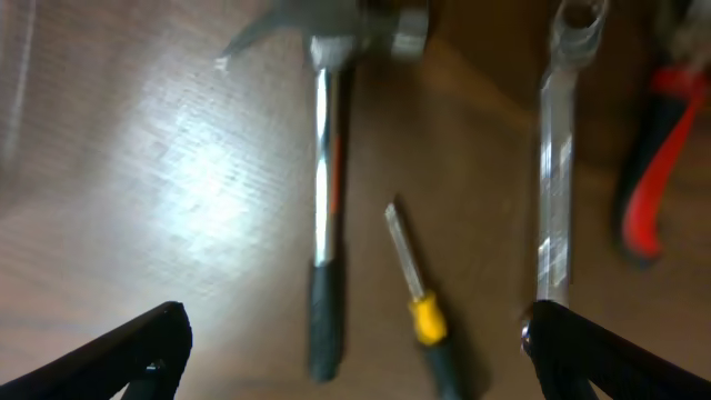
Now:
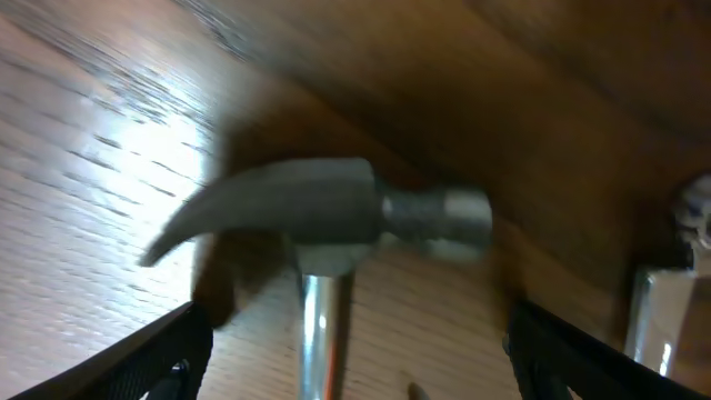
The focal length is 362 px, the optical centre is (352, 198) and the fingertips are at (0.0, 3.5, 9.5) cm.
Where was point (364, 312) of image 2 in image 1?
[360, 130]
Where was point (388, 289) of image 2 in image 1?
[376, 110]
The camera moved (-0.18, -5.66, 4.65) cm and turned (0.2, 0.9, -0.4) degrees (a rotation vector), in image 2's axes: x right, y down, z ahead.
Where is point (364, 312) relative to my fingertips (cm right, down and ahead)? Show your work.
Match in image 1: (360, 130)
Lens distortion: small
Corrected for the turn = (360, 130) rotated by (-0.2, -0.9, 0.4) degrees = (355, 131)
Shift in y = 131 − 312 = -181 px
Pixels from centre = 131 − 198 = -67 px
Depth = (focal length × move down − pixels from centre × move ahead) ÷ shift = (362 × (-5.66) − (-67) × 4.65) ÷ (-181) = (-2048.92 − (-311.55)) ÷ (-181) = -1737.37 ÷ (-181) = 9.6 cm
Right of the camera = (x − centre x) × depth ÷ focal length = (364 − 352) × 9.6 ÷ 362 = 0.3 cm
Down from the camera = (y − centre y) × depth ÷ focal length = (312 − 198) × 9.6 ÷ 362 = 3.0 cm
Offset = (right, down, depth) − fingertips = (0.3, 3.0, 9.6) − (0.0, 3.5, 9.5) = (0.3, -0.5, 0.1) cm
Is that point where the fingertips would close? yes
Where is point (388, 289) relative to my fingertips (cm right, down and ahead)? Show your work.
Match in image 1: (376, 110)
Lens distortion: small
Corrected for the turn = (376, 110) rotated by (-0.2, -0.9, 0.4) degrees = (371, 112)
Shift in y = 112 − 289 = -177 px
Pixels from centre = 112 − 198 = -86 px
Depth = (focal length × move down − pixels from centre × move ahead) ÷ shift = (362 × (-5.66) − (-86) × 4.65) ÷ (-177) = (-2048.92 − (-399.9)) ÷ (-177) = -1649.02 ÷ (-177) = 9.3 cm
Right of the camera = (x − centre x) × depth ÷ focal length = (388 − 352) × 9.3 ÷ 362 = 0.9 cm
Down from the camera = (y − centre y) × depth ÷ focal length = (289 − 198) × 9.3 ÷ 362 = 2.3 cm
Offset = (right, down, depth) − fingertips = (0.9, 2.3, 9.3) − (0.0, 3.5, 9.5) = (0.9, -1.2, -0.2) cm
Is that point where the fingertips would close? maybe
